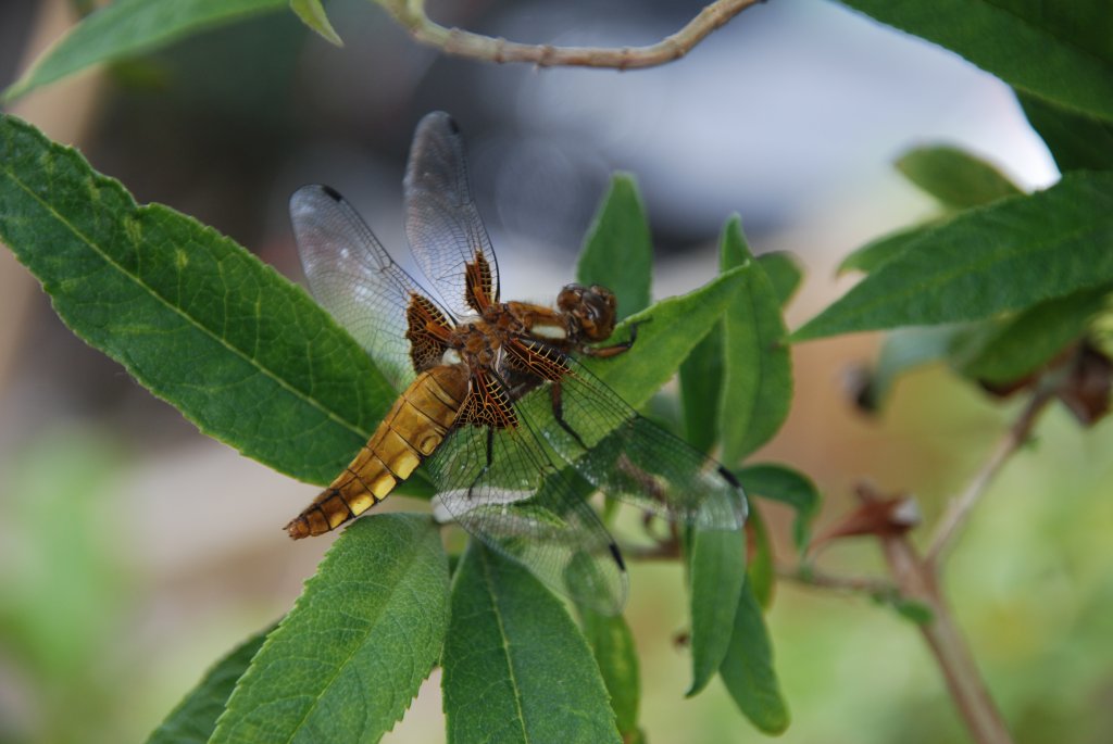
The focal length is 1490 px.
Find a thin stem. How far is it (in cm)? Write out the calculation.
Location: (984, 479)
Edges: (924, 562), (1047, 388)
Size in pixels = √((1047 - 924)² + (562 - 388)²) = 213 px
Real size ≈ 2.8 cm
Distance = focal length · real size / size in pixels = 1490 · 2.8 / 213 = 19.6 cm
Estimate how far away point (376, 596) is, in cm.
14.2
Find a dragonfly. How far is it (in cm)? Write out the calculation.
Location: (491, 387)
Edges: (322, 187), (624, 601)
Size in pixels = √((624 - 322)² + (601 - 187)²) = 512 px
Real size ≈ 5.7 cm
Distance = focal length · real size / size in pixels = 1490 · 5.7 / 512 = 16.6 cm
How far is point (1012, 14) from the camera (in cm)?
14.5
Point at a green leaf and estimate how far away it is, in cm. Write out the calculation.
Location: (752, 354)
Edges: (737, 218), (752, 450)
Size in pixels = √((752 - 737)² + (450 - 218)²) = 232 px
Real size ≈ 2.6 cm
Distance = focal length · real size / size in pixels = 1490 · 2.6 / 232 = 16.7 cm
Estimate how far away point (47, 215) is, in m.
0.141
